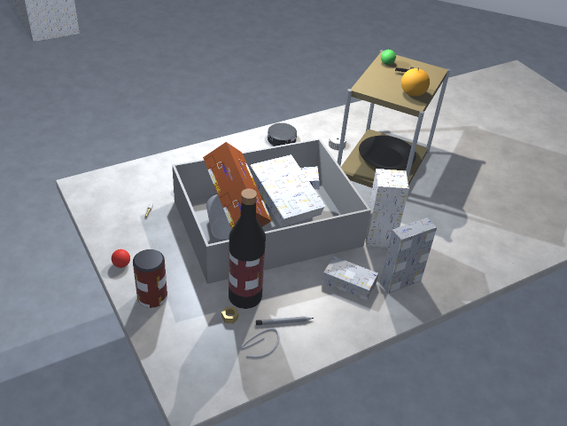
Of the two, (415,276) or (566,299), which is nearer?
(415,276)

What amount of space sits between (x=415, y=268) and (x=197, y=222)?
0.508 m

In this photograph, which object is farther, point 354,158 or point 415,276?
point 354,158

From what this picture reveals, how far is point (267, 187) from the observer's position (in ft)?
5.112

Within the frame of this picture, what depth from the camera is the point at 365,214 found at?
61.43 inches

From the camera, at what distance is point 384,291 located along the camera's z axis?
153.1 cm

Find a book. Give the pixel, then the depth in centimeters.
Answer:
(286,190), 156.8 centimeters

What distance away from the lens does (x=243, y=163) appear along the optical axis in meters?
1.570

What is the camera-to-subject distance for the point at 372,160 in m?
1.869

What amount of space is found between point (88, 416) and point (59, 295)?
0.522 metres

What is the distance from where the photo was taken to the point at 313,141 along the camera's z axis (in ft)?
5.749

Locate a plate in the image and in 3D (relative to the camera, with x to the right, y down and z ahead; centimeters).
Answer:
(385, 152), at (29.4, -17.4, 190.2)

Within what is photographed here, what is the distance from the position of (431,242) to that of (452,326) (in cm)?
104.1

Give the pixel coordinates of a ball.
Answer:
[120, 258]

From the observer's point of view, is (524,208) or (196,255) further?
(524,208)

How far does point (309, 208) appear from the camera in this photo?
1552 mm

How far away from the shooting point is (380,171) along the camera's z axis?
5.094 feet

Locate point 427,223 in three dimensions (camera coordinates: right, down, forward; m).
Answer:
(0.316, 0.022, 1.455)

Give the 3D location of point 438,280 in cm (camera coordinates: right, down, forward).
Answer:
(36.8, 15.8, 156.9)

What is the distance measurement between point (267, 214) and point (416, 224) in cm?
33.8

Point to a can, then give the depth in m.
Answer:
(282, 134), 1.911 m
